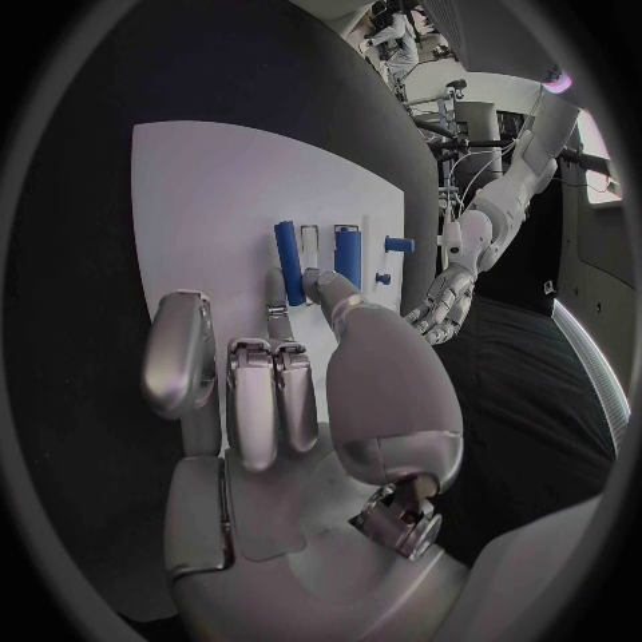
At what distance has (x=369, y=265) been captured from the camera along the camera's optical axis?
22.8cm

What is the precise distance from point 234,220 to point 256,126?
64 millimetres

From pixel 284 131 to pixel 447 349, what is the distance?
1440 mm

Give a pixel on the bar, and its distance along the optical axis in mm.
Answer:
(288,264), 128 mm

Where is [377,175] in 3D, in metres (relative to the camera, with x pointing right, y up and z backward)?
(0.094, 0.177, -0.232)

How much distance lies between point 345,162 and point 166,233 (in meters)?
0.185

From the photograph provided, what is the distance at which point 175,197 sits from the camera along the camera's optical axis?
0.079m

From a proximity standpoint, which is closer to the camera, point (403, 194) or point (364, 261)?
point (364, 261)

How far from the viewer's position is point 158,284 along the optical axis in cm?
8.3

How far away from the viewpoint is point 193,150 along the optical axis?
7.8cm

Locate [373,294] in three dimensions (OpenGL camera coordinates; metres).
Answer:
(0.083, 0.029, -0.251)

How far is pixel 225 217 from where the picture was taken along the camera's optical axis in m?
0.105

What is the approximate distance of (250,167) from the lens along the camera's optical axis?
10.8 cm

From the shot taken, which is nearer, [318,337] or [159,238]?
[159,238]

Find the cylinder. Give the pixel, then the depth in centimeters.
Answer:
(347,250), 15.6 centimeters

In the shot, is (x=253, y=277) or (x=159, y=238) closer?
(x=159, y=238)

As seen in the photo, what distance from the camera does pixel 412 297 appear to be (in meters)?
0.419

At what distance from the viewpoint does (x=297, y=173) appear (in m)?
0.136
